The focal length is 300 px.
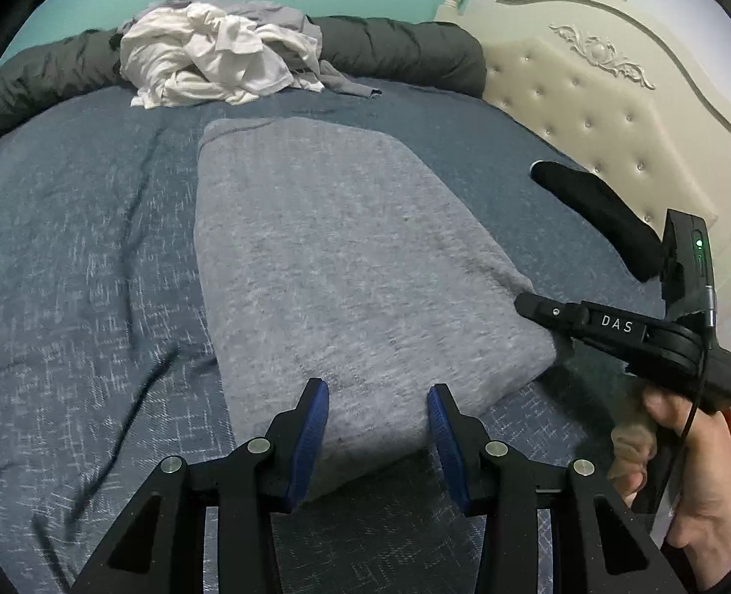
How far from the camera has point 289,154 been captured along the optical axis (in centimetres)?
24.5

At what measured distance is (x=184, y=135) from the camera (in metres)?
0.30

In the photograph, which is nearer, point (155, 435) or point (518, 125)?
point (155, 435)

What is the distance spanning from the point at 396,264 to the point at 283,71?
20.40 inches

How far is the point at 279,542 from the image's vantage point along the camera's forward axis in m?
0.10

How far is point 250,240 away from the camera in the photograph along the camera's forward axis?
0.573ft

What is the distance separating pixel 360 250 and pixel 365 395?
9.5cm

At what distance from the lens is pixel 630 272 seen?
1.202ft

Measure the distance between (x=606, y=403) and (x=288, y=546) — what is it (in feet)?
0.87

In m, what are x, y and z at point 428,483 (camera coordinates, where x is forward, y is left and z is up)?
(0.136, -0.032, -0.097)

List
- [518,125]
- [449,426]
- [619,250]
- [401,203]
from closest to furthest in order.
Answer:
[449,426] < [401,203] < [619,250] < [518,125]

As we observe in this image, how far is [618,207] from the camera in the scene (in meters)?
0.41

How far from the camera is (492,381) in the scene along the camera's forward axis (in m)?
0.14

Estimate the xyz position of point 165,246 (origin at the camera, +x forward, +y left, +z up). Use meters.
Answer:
(0.191, 0.149, 0.039)

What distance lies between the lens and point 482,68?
0.74 m

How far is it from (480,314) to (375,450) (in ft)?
0.33

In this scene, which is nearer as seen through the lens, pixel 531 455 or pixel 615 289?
pixel 531 455

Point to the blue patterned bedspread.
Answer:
[81,268]
